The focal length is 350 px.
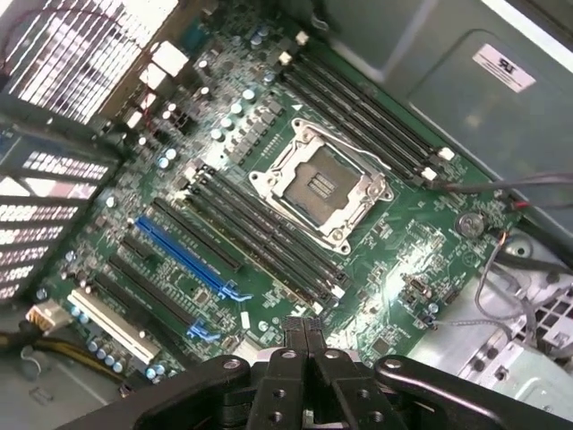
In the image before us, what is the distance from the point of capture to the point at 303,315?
293 millimetres

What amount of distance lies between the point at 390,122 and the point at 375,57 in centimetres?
5.2

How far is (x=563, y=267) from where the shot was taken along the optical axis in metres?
0.299

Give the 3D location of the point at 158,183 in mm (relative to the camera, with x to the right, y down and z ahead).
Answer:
(-107, -30, 297)

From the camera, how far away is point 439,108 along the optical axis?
10.05 inches

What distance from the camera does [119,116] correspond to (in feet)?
0.917

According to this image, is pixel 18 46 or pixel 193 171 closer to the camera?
pixel 193 171

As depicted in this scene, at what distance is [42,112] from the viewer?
21.7 centimetres

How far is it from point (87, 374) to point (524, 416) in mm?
311

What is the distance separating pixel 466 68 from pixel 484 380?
0.189m

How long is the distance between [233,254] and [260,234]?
2.9 centimetres

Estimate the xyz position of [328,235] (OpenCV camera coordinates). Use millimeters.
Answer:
(34, 13, 286)

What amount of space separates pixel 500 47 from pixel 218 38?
0.697ft

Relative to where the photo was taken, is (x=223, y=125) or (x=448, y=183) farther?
(x=223, y=125)

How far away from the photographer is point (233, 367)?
0.321 feet

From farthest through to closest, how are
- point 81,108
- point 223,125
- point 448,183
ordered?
point 81,108 → point 223,125 → point 448,183

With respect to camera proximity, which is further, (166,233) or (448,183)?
(166,233)

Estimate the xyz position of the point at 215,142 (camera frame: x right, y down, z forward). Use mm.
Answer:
(-58, -64, 293)

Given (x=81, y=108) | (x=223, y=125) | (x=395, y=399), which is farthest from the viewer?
(x=81, y=108)

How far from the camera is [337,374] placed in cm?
9.6

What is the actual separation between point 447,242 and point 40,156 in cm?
29.7

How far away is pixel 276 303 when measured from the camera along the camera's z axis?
0.966ft

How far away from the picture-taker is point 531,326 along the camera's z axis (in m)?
0.281
